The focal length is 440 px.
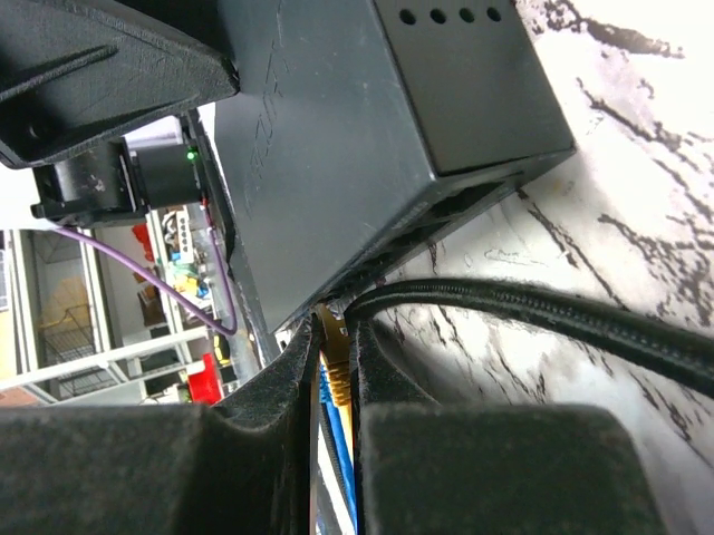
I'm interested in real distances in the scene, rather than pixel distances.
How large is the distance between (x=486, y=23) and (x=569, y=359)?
5.5cm

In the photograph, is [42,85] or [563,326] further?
[42,85]

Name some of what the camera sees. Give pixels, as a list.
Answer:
- yellow plug (333, 362)
- black cable (536, 318)

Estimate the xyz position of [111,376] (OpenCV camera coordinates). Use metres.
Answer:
(-1.286, 0.544, 2.232)

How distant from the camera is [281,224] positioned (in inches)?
4.98

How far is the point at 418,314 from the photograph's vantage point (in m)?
0.119

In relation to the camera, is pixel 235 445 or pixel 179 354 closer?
pixel 235 445

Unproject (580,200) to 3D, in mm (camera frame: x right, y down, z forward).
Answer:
(33, -11, 65)

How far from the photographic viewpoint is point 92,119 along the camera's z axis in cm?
15.1

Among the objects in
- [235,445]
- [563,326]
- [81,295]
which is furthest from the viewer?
[81,295]

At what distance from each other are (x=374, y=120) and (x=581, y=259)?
38 mm

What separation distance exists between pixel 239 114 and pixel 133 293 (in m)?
2.505

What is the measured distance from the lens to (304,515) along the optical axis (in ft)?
0.259

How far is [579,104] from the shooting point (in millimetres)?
61

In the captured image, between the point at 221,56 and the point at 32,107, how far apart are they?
0.071 metres

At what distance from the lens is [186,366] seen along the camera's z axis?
234.1cm

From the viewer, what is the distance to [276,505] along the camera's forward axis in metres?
0.061

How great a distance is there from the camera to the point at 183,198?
1.468ft
